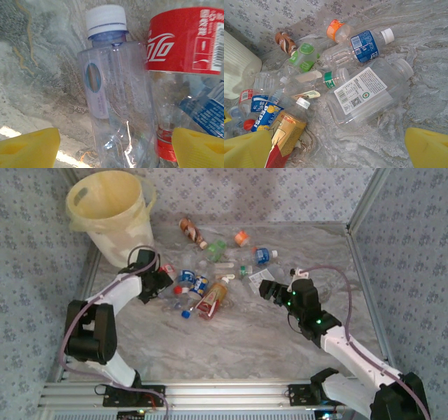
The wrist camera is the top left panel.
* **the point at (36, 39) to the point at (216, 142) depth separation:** 54 millimeters
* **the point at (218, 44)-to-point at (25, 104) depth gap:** 31 millimeters
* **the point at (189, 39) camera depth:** 96 millimeters
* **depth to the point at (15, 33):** 119 millimeters
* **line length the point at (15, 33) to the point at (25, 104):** 64 millimeters
